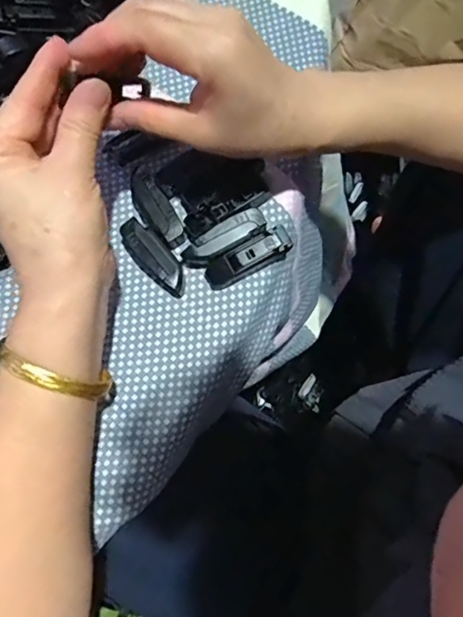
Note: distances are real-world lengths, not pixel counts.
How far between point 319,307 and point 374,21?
72.2cm

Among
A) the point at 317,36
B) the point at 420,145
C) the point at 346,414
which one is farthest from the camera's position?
the point at 346,414

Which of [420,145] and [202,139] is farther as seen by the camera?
[420,145]

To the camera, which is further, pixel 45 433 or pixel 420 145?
pixel 420 145

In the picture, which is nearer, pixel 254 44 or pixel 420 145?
pixel 254 44

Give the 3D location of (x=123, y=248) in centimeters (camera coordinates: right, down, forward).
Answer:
(-6.9, -3.9, 32.4)

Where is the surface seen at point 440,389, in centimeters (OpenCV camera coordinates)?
(15.4, 5.8, 37.3)

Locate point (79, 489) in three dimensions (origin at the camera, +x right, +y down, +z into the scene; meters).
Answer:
(-0.075, 0.088, 0.263)

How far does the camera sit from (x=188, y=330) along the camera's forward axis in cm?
31.1

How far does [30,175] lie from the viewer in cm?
23.0

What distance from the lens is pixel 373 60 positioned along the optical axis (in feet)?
3.530

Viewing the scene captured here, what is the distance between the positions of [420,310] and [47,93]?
1.232ft

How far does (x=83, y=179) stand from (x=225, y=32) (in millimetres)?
95

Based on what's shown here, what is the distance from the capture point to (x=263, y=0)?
350mm

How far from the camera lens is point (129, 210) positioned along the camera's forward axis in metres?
0.329

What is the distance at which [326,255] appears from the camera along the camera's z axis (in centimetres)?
67.5

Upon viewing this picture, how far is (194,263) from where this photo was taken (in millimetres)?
317

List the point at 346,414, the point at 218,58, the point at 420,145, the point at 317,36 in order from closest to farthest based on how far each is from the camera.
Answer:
the point at 218,58 < the point at 420,145 < the point at 317,36 < the point at 346,414

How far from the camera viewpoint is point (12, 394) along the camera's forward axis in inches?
9.47

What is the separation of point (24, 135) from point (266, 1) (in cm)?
22.1

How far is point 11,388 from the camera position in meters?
0.241

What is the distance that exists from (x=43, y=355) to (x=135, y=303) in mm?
86

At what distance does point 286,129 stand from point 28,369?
0.172 metres
